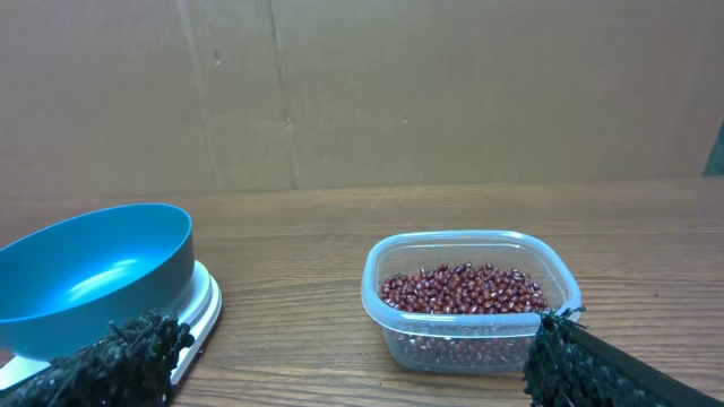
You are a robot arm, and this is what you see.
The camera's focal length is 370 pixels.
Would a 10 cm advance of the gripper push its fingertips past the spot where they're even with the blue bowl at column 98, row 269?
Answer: no
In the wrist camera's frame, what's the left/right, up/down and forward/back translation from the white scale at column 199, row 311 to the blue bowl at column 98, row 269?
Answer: left 12.0 cm, up 3.1 cm, forward 3.7 cm
